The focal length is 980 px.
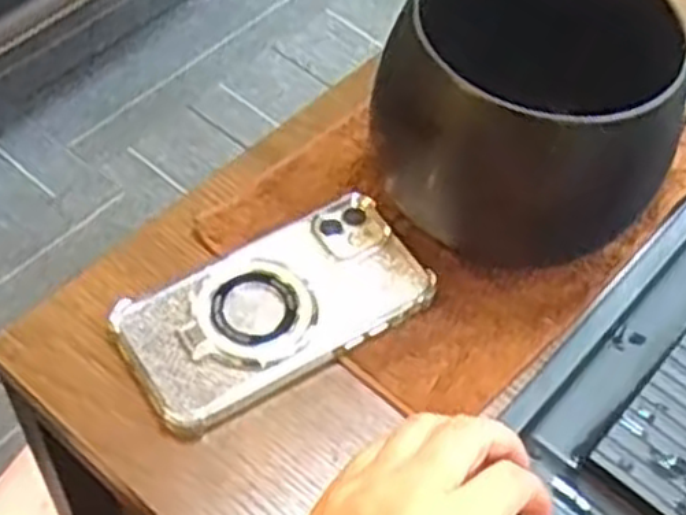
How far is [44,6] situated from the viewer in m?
1.144

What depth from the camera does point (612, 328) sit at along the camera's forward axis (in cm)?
51.1

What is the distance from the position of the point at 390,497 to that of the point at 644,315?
0.711 ft

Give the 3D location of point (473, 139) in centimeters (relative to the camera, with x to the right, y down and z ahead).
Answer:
(5.9, -5.4, 44.3)

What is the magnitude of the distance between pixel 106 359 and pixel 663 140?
0.277 meters

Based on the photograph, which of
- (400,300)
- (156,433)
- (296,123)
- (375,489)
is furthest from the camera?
(296,123)

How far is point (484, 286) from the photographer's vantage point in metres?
0.499

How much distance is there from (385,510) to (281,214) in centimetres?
19.5

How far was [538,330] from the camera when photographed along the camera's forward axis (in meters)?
0.487

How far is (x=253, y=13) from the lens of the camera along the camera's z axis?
1.453 meters

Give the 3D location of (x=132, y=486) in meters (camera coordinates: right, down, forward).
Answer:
(-0.092, 0.100, 0.427)

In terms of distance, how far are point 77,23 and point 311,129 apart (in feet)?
2.964

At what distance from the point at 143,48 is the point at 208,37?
98mm

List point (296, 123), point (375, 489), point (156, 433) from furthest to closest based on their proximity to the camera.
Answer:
point (296, 123) > point (156, 433) > point (375, 489)

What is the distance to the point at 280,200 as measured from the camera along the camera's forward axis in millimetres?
522

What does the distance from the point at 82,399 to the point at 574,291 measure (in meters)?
0.250

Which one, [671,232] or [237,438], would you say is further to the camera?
[671,232]

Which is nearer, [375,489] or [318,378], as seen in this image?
[375,489]

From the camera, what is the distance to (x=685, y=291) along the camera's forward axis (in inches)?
21.16

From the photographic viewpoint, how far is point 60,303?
1.564 ft

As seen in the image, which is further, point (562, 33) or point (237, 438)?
point (562, 33)

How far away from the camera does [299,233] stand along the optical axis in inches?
19.54

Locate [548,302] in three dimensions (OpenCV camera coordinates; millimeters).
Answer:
(105, 23, 499)
